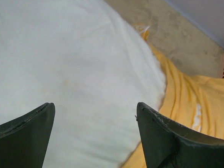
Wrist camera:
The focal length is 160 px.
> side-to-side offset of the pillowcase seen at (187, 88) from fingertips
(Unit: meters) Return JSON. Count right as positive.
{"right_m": 0.185}
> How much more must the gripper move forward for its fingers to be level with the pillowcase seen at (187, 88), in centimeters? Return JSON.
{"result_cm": 13.4}
